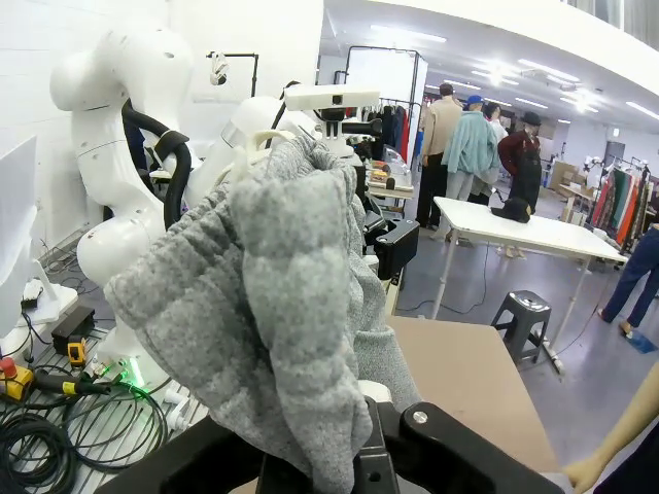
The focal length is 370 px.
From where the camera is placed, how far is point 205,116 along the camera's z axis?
2540mm

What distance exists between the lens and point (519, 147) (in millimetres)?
3459

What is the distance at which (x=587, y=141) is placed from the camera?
528.3 cm

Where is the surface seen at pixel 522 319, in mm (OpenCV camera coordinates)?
(1171, 375, 2040)

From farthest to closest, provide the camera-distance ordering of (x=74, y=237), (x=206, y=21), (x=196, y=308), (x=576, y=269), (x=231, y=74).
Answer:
(x=576, y=269)
(x=206, y=21)
(x=74, y=237)
(x=231, y=74)
(x=196, y=308)

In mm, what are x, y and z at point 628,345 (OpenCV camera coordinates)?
(2534, 741, 2371)

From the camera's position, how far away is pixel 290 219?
6.5 cm

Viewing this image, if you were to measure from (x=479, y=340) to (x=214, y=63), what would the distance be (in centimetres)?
233.4

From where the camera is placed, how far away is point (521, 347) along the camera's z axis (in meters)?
2.082

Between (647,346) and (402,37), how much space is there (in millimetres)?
4880

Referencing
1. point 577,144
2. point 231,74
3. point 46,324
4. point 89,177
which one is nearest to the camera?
point 89,177

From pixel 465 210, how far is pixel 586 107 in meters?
5.403

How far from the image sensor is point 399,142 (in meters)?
3.855

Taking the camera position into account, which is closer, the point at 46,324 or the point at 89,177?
the point at 89,177

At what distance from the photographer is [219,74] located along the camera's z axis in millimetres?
2218

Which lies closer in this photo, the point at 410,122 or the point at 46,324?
the point at 46,324

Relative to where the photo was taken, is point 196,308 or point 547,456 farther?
point 547,456

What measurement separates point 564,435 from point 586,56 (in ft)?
14.088

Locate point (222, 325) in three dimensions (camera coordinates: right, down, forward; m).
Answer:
(-0.022, 0.014, 0.074)

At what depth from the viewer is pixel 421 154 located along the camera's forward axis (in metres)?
4.248

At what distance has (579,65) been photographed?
3.710m

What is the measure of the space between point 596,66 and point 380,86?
2975mm

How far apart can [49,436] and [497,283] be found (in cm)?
350.5
